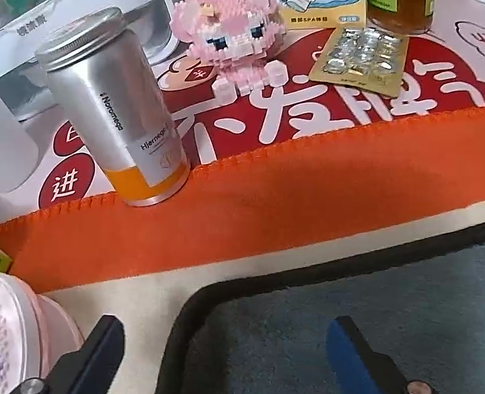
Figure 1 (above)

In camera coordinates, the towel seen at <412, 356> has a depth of 0.116m.
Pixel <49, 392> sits 0.059m from the camera.
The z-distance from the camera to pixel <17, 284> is 0.135m.
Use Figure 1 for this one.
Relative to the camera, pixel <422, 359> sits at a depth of 0.114m.
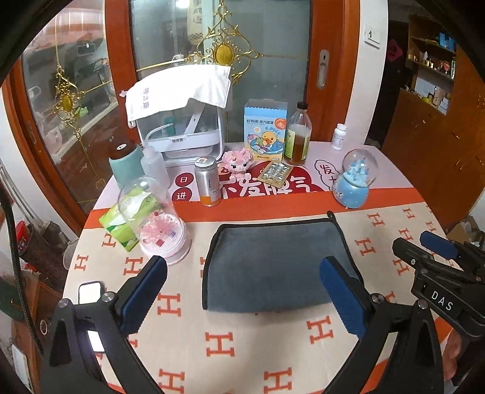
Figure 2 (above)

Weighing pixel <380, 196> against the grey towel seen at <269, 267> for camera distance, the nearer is the grey towel seen at <269, 267>.
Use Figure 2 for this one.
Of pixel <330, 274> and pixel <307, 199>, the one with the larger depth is pixel <307, 199>.
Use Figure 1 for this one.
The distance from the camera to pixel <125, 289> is 0.169m.
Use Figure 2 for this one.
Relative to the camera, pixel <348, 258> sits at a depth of 0.325m.
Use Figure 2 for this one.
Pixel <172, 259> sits 0.336m from the camera.
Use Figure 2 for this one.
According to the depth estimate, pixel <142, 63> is 0.430m from the camera.
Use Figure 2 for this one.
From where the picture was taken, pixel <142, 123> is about 0.441m away.
